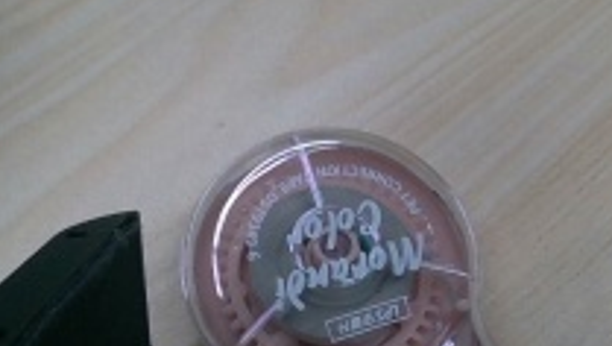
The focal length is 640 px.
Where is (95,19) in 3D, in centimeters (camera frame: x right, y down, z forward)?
(-4.9, -3.6, 15.3)

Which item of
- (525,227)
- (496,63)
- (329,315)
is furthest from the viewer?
(496,63)

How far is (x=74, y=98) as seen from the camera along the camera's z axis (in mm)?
141

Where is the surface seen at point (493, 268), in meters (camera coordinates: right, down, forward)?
(0.037, 0.019, 0.122)

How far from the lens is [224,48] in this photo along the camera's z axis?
14.9 centimetres

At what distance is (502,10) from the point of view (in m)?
0.157

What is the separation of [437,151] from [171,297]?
0.205 feet

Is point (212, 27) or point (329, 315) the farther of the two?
point (212, 27)

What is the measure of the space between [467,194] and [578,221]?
2.3cm

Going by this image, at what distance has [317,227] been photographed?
0.352 ft

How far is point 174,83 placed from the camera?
14.4 centimetres

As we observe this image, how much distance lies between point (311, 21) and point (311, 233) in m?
0.065

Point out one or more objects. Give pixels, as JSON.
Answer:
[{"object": "clear pink correction-tape roller", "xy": [349, 335]}]

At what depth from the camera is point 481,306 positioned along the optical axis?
0.118 m

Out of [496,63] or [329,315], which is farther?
[496,63]

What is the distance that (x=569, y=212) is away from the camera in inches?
5.06

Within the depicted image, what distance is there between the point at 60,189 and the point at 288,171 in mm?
49

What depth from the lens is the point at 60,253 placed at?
8.1 cm
